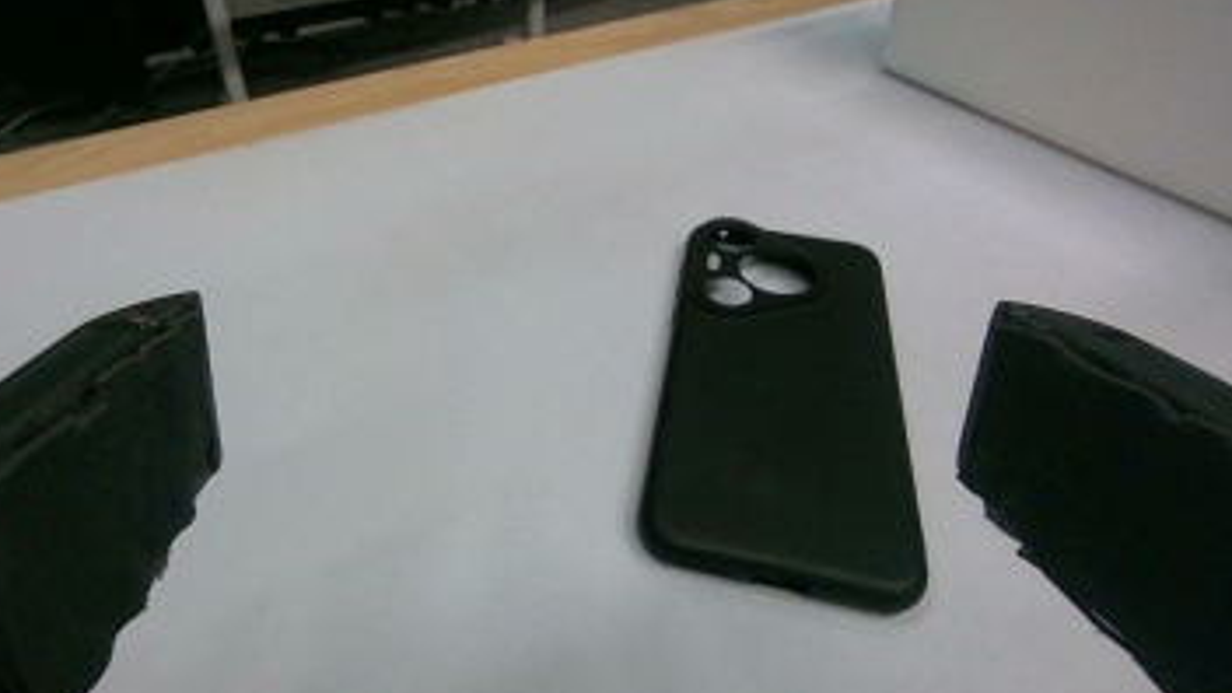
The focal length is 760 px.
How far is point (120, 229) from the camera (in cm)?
33.3
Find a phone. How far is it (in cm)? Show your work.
Position in the image: (778, 491)
Endpoints: (663, 391), (905, 432)
Size in the image = √((905 − 663)² + (432 − 391)²) = 245 px
True size ≈ 7.5 cm
Distance from the camera = focal length × true size ÷ size in the image = 760 × 7.5 ÷ 245 = 23.3 cm
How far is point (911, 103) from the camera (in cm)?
43.6
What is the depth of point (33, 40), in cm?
157.0
